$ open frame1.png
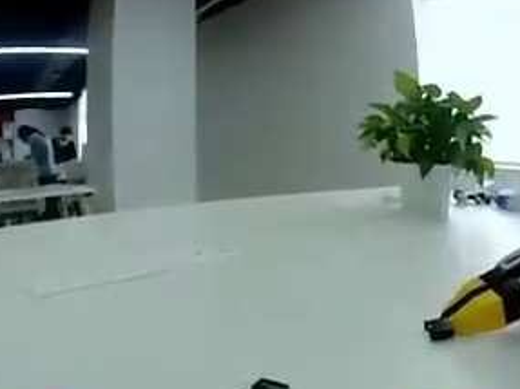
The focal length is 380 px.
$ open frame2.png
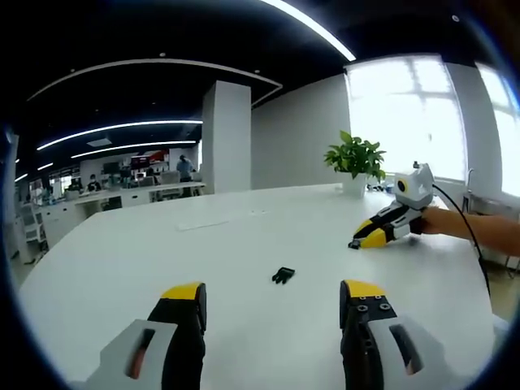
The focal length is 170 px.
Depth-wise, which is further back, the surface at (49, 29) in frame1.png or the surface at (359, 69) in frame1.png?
The surface at (49, 29) in frame1.png
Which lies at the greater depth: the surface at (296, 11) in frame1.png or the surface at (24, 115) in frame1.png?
The surface at (24, 115) in frame1.png
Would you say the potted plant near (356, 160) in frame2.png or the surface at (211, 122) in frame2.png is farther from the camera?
The surface at (211, 122) in frame2.png
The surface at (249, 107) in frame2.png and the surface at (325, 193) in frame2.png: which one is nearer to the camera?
The surface at (325, 193) in frame2.png
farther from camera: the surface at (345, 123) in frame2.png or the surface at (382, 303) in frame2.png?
The surface at (345, 123) in frame2.png
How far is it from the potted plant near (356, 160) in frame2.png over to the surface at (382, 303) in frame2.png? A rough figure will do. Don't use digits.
Ninety centimetres
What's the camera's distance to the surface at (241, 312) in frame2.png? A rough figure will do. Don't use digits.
Fifteen centimetres
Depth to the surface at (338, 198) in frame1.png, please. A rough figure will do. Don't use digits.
One hundred twenty-seven centimetres
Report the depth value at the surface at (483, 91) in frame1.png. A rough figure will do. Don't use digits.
Two hundred five centimetres
